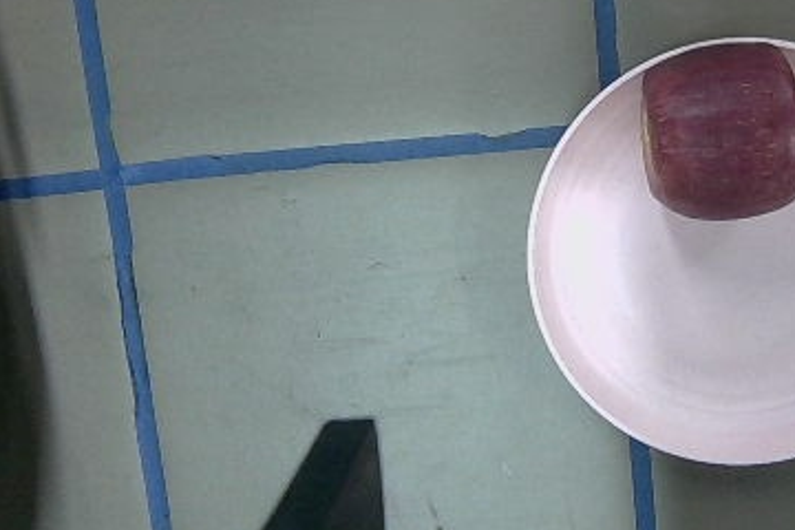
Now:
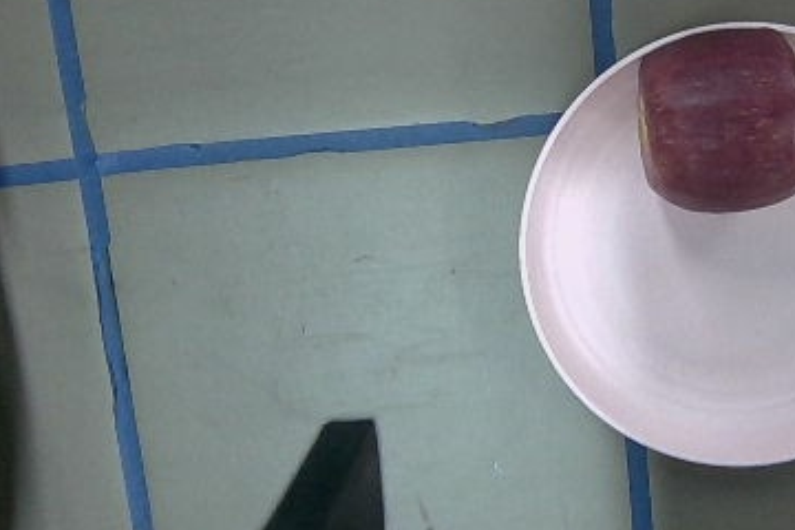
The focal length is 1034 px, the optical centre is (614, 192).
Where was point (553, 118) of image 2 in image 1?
[559, 130]
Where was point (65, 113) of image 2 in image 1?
[91, 126]
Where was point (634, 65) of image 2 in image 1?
[638, 78]
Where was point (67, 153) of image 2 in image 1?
[93, 164]
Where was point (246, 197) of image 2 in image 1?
[264, 206]
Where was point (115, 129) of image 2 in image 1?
[139, 141]
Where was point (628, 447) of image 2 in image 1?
[632, 447]
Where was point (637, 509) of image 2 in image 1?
[640, 510]
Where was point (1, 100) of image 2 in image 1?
[30, 113]
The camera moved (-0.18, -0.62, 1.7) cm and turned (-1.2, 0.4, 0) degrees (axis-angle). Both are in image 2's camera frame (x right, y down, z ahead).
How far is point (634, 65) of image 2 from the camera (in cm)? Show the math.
Same point in image 1: (638, 78)
Lens distortion: small
With the camera's turn undone = (638, 78) rotated by (1.2, -0.4, 0) degrees = (631, 56)
Shift in y = 56 - 65 = -9 px, too small to triangulate
Estimated depth ≈ 44.6 cm
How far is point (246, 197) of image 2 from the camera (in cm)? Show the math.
Same point in image 1: (264, 206)
Lens distortion: small
With the camera's turn undone = (264, 206) rotated by (1.2, -0.4, 0) degrees = (256, 184)
Shift in y = 184 - 197 = -13 px
Pixels from centre = 184 - 192 = -8 px
Depth = (focal length × move down - pixels from centre × move ahead) / shift = (1034 × (-0.62) - (-8) × 1.7) / (-13) = (-641.08 - (-13.6)) / (-13) = -627.48 / (-13) = 48.3 cm
